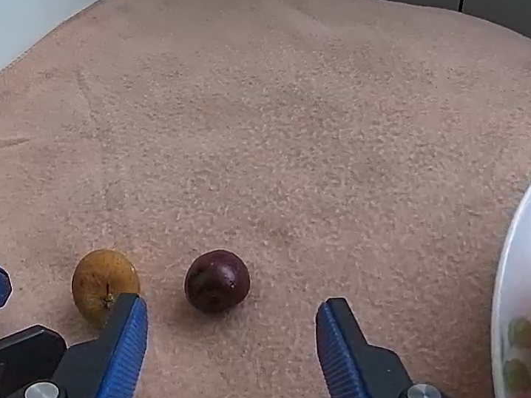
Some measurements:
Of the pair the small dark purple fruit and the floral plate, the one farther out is the small dark purple fruit.
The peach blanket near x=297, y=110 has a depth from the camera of twenty-two centimetres.
